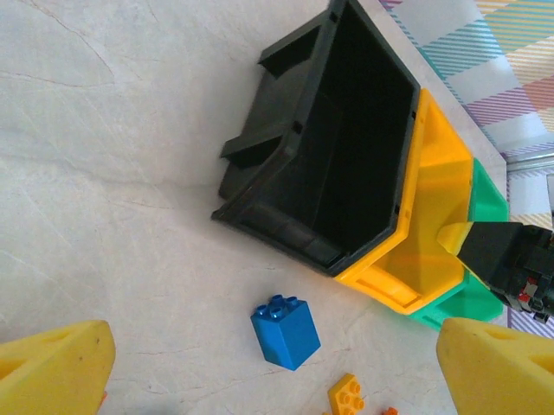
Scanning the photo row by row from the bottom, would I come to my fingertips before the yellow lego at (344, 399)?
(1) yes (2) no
(2)
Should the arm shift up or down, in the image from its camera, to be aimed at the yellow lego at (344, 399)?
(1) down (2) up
(1)
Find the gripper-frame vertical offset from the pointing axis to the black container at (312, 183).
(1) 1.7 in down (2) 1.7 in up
(1)
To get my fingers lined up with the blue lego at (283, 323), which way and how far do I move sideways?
0.3 in to the right.
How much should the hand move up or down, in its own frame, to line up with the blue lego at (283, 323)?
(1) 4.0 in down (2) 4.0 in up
(1)
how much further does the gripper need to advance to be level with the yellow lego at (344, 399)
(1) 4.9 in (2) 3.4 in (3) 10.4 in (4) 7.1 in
(1)
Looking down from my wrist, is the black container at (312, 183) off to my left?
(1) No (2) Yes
(1)
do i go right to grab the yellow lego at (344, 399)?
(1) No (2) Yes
(2)
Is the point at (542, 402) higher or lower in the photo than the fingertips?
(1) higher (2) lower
(2)
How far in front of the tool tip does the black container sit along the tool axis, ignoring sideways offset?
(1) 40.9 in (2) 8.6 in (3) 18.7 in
(2)
